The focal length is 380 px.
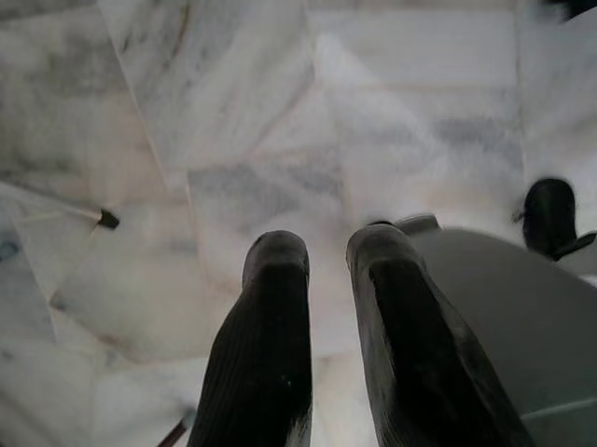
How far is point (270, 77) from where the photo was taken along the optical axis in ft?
1.987

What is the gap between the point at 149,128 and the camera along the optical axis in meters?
0.640

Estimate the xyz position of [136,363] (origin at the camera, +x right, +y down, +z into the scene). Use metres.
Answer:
(-0.309, 0.261, 0.705)

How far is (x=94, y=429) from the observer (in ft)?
2.498

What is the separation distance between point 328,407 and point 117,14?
2.489 feet

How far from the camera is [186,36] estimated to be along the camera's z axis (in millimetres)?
614

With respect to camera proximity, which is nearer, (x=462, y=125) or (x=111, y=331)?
(x=462, y=125)

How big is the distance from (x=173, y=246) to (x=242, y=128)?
9.37 inches

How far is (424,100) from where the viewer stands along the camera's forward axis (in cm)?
58.6

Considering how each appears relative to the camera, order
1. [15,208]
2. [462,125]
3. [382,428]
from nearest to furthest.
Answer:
[382,428]
[462,125]
[15,208]

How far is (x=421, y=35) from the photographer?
1.883ft

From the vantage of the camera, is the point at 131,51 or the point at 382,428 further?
the point at 131,51

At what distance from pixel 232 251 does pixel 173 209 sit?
12.7 cm

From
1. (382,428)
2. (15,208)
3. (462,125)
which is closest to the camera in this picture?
(382,428)

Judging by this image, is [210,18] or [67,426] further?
[67,426]

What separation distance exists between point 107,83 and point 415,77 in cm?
50.9

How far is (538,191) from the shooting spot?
1.908ft

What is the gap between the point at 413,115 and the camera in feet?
1.937

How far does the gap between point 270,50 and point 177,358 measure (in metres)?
0.556

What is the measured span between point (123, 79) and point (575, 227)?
753 millimetres

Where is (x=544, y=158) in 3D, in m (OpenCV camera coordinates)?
(0.373, -0.101, 0.581)

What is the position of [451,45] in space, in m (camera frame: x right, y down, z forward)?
(0.227, -0.272, 0.572)

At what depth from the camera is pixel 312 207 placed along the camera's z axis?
624 mm
